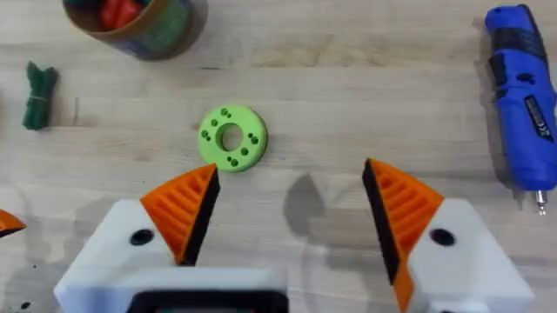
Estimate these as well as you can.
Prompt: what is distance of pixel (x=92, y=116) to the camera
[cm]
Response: 48.1cm from the camera.

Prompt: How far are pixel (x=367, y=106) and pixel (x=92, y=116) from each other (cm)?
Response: Somewhere around 40.2cm.

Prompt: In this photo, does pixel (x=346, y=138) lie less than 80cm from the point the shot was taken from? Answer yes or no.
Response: yes

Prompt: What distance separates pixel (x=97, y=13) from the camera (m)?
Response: Around 0.429m.

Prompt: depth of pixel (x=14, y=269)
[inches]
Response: 18.5in, roughly.

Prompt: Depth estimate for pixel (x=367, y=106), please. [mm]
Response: It's 399mm away.

